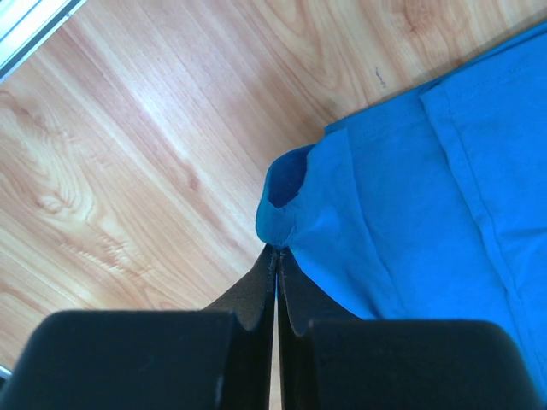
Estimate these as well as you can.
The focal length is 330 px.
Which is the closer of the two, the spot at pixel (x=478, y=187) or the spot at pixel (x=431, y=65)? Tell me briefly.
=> Should be the spot at pixel (x=431, y=65).
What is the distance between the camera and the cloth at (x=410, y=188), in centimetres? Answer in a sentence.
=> The depth is 23.2 cm.
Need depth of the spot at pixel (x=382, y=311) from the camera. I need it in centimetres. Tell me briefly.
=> 27.3 cm or so.
